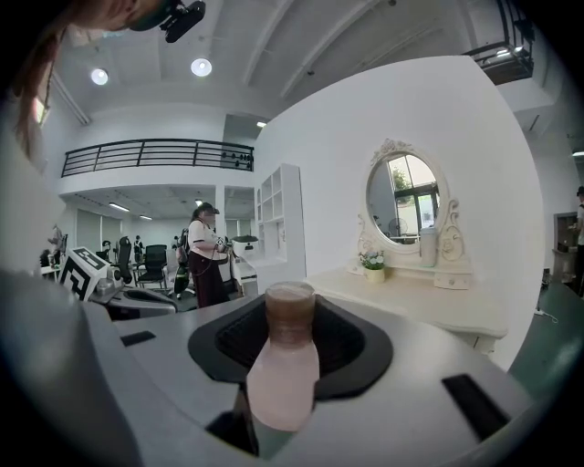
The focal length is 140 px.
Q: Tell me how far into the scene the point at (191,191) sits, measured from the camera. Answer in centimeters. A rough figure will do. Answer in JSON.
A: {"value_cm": 346}
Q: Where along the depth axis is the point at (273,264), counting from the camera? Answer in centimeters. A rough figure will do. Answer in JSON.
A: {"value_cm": 140}
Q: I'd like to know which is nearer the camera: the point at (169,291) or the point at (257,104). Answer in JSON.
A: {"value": "point at (169,291)"}
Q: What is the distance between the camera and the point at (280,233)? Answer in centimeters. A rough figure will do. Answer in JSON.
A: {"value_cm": 210}
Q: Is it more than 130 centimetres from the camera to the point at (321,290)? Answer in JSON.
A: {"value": false}
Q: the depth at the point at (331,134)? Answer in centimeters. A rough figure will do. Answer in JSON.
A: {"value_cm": 114}
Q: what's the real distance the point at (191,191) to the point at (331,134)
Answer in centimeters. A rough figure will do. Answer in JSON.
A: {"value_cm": 409}
